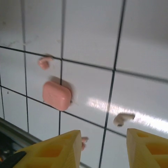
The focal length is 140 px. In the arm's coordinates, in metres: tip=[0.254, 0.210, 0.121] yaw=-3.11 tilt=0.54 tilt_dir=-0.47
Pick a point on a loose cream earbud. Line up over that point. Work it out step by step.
Loose cream earbud: at (123, 119)
Where the gripper would land: (140, 94)
Gap right in the image ≈ -0.025 m
Gap up in the image ≈ -0.043 m
Image right, in the arm's axes = (cos(yaw), sin(yaw)) = (cos(-3.11), sin(-3.11)) = (-1.000, -0.032)
Image up, in the arm's axes = (-sin(yaw), cos(yaw)) = (0.032, -1.000)
Move = gap right * image right + gap up * image up = -0.025 * (-1.000, -0.032) + (-0.043) * (0.032, -1.000) = (0.024, 0.044) m
New position = tip + move = (0.254, 0.210) + (0.024, 0.044) = (0.278, 0.254) m
Length of the move = sqrt(0.024^2 + 0.044^2) = 0.050 m
Lined up to begin with (within 0.02 m)? 0.050 >= 0.02, so no
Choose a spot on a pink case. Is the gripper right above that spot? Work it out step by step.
Pink case: at (56, 95)
Where the gripper would land: (140, 94)
Gap right in the image ≈ -0.138 m
Gap up in the image ≈ -0.013 m
Image right, in the arm's axes = (cos(yaw), sin(yaw)) = (cos(-3.11), sin(-3.11)) = (-1.000, -0.032)
Image up, in the arm's axes = (-sin(yaw), cos(yaw)) = (0.032, -1.000)
Move = gap right * image right + gap up * image up = -0.138 * (-1.000, -0.032) + (-0.013) * (0.032, -1.000) = (0.138, 0.017) m
New position = tip + move = (0.254, 0.210) + (0.138, 0.017) = (0.392, 0.227) m
Length of the move = sqrt(0.138^2 + 0.017^2) = 0.139 m
Lined up (within 0.02 m)? 0.139 >= 0.02, so no
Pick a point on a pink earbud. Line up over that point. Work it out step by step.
Pink earbud: at (44, 63)
Where the gripper would land: (140, 94)
Gap right in the image ≈ -0.173 m
Gap up in the image ≈ 0.042 m
Image right, in the arm's axes = (cos(yaw), sin(yaw)) = (cos(-3.11), sin(-3.11)) = (-1.000, -0.032)
Image up, in the arm's axes = (-sin(yaw), cos(yaw)) = (0.032, -1.000)
Move = gap right * image right + gap up * image up = -0.173 * (-1.000, -0.032) + 0.042 * (0.032, -1.000) = (0.174, -0.036) m
New position = tip + move = (0.254, 0.210) + (0.174, -0.036) = (0.428, 0.174) m
Length of the move = sqrt(0.174^2 + (-0.036)^2) = 0.178 m
Lined up to begin with (within 0.02 m)? 0.178 >= 0.02, so no
